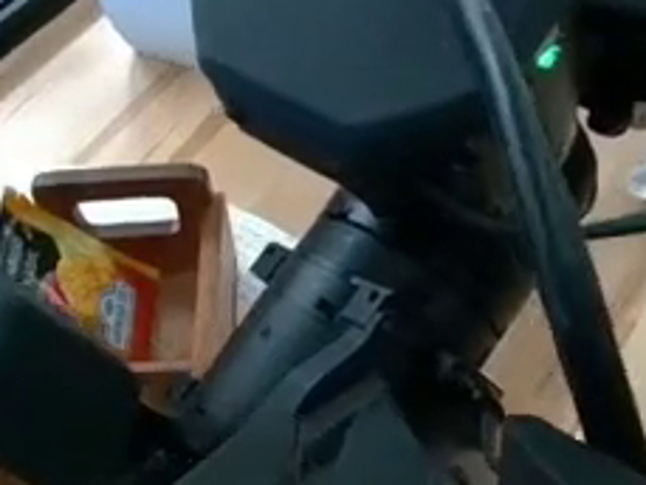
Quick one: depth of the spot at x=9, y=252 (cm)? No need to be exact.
34 centimeters
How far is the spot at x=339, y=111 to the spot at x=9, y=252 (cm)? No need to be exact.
23 centimeters
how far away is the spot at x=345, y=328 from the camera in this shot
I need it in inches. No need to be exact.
8 inches
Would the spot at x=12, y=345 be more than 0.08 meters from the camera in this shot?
yep
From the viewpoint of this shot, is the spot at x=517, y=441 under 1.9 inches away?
nope
